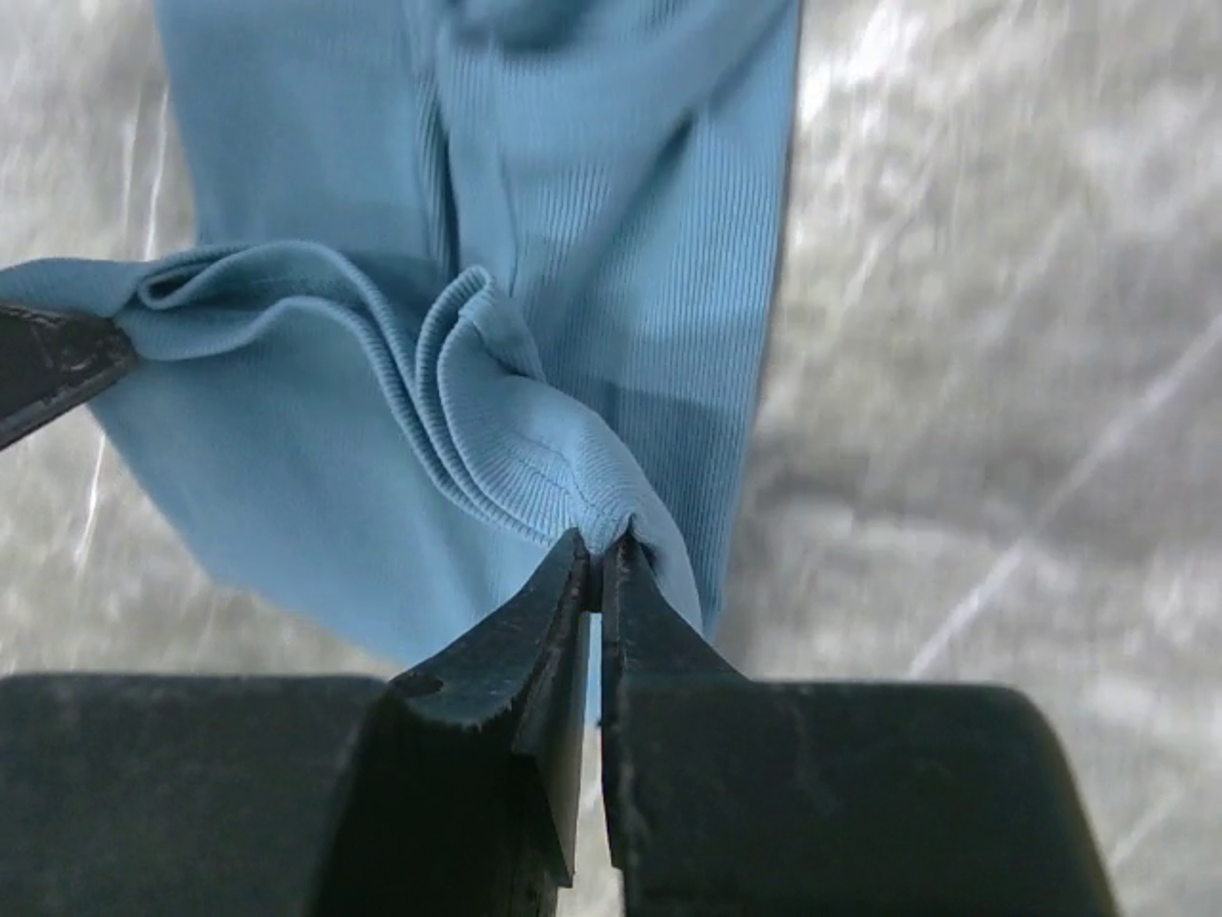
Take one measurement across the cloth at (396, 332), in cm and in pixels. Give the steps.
True size ≈ 16.3 cm
Edges: (128, 332), (764, 332)
Size in the image = 764 - 128 = 636 px
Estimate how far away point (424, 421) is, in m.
0.164
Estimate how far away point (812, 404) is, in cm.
20.3
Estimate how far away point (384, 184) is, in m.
0.211
